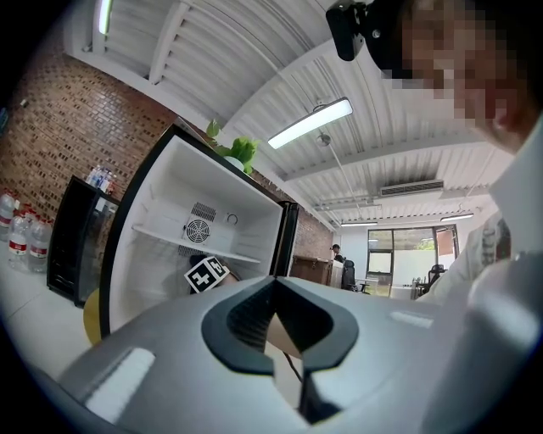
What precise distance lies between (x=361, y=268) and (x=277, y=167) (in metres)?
4.108

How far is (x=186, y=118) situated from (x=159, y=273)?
223.5cm

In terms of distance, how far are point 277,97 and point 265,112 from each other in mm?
315

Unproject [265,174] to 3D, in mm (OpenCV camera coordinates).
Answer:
(-199, -883, 2630)

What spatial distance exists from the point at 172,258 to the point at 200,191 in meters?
0.248

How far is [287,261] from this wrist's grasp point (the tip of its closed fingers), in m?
0.296

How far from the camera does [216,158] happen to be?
0.275 meters

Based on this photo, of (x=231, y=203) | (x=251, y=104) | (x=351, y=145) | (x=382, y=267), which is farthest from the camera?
(x=382, y=267)

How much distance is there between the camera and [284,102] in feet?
4.708

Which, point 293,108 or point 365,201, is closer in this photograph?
point 293,108

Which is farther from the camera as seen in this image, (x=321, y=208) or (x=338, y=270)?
(x=321, y=208)

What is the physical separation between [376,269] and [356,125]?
4.206 metres

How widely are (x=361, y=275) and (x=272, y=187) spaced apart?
396.7 centimetres

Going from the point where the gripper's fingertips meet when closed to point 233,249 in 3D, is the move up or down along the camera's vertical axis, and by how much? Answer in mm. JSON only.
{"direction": "down", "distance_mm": 88}

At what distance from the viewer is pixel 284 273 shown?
0.376m

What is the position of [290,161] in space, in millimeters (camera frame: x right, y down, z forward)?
(344, -1170, 2620)

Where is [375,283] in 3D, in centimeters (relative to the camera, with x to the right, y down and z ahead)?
(310.5, 209.3, 308.0)

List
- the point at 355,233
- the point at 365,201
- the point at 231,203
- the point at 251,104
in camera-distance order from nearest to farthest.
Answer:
the point at 231,203 < the point at 251,104 < the point at 365,201 < the point at 355,233

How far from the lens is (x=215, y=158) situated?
0.274m

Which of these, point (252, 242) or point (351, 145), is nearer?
point (252, 242)

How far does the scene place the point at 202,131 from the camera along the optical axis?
5.372ft

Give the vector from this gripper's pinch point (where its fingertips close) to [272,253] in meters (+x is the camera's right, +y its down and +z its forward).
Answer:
(-0.014, 0.070, 0.294)

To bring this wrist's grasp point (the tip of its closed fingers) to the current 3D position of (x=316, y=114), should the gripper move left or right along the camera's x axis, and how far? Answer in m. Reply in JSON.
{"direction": "right", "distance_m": 0.460}

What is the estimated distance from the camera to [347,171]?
2.452m

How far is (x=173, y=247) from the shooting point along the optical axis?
1.145ft

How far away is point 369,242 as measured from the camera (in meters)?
3.811

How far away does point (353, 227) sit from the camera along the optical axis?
14.056 ft
